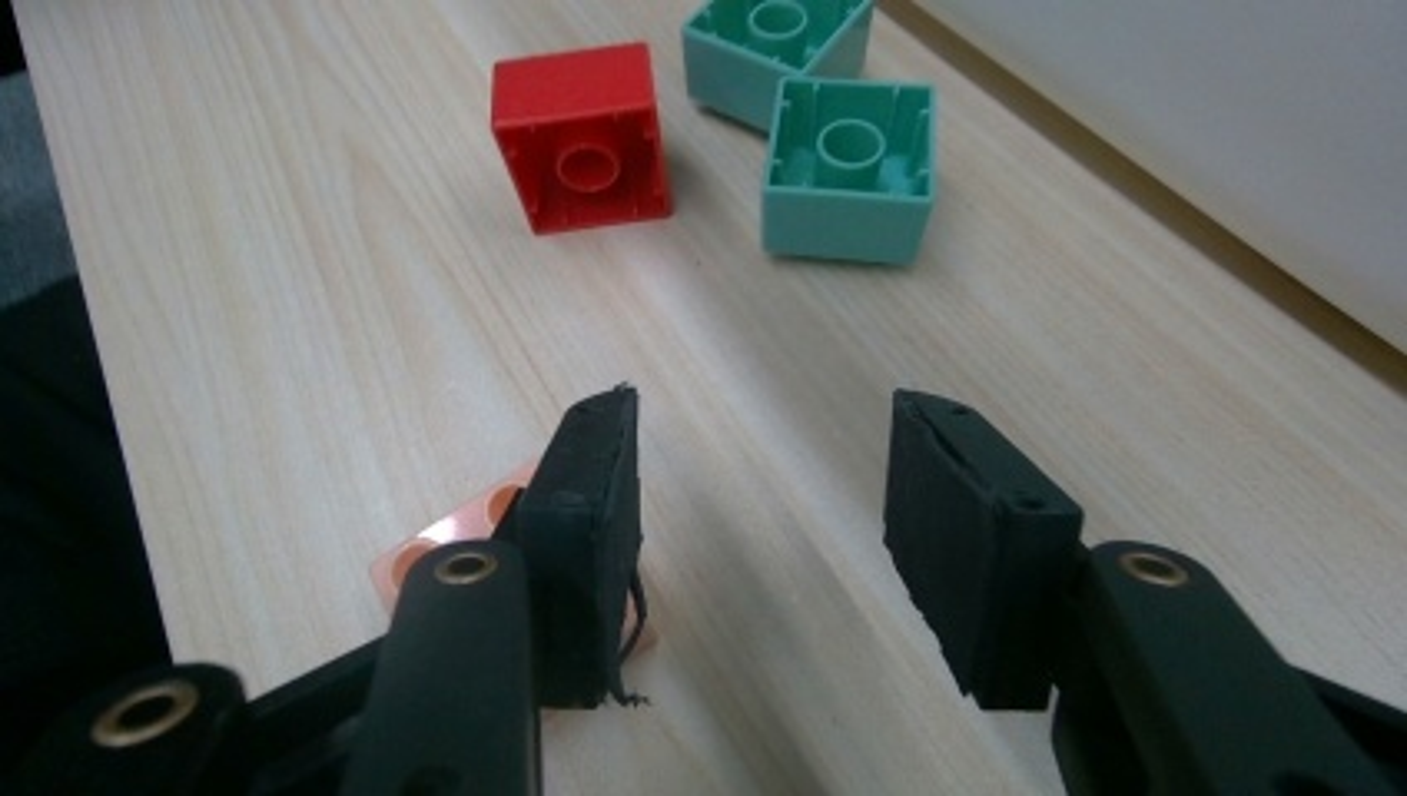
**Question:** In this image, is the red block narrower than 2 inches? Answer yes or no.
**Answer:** Yes.

